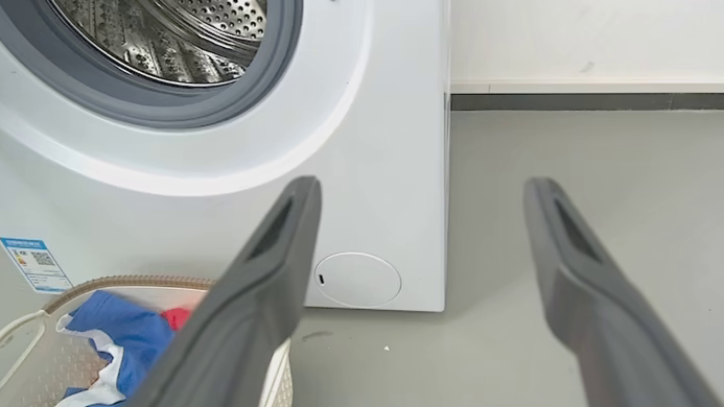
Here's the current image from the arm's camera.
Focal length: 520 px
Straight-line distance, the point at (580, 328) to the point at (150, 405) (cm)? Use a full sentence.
distance from the point at (580, 328) to the point at (150, 405) is roughly 6.4 centimeters

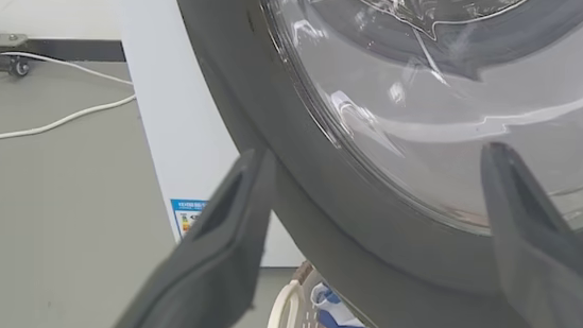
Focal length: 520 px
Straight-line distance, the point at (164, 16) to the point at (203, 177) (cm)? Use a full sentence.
distance from the point at (164, 16) to the point at (203, 177) is roughly 18.9 centimeters

